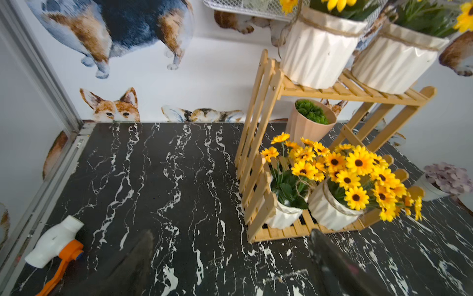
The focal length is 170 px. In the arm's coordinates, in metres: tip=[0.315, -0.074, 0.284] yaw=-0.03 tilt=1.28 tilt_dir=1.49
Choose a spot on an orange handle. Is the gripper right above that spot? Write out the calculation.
Orange handle: at (51, 284)
Spot straight below the gripper: below the picture
Gap right in the picture ≈ -0.234 m
Gap up in the picture ≈ 0.011 m
Picture right, in the arm's axes = (cos(yaw), sin(yaw)) = (cos(-0.03), sin(-0.03)) = (1.000, -0.030)
Picture up, in the arm's axes = (-sin(yaw), cos(yaw)) = (0.030, 1.000)
Move = gap right · picture right + gap up · picture up = -0.234 · (1.000, -0.030) + 0.011 · (0.030, 1.000) = (-0.234, 0.018) m
New position = tip + move = (0.315, -0.074) + (-0.234, 0.018) = (0.081, -0.056) m
Length of the move = √((-0.234)² + 0.018²) = 0.235 m
Lined up (within 0.02 m)? 0.235 ≥ 0.02, so no
